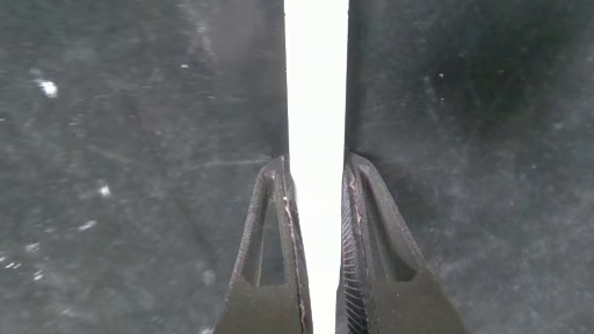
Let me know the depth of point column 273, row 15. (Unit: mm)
around 103 mm
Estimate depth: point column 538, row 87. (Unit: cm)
around 12 cm
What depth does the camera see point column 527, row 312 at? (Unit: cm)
around 16 cm
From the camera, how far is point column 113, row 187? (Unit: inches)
around 5 in
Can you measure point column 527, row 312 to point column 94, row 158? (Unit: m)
around 0.18 m
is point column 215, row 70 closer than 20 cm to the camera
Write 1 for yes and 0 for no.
1
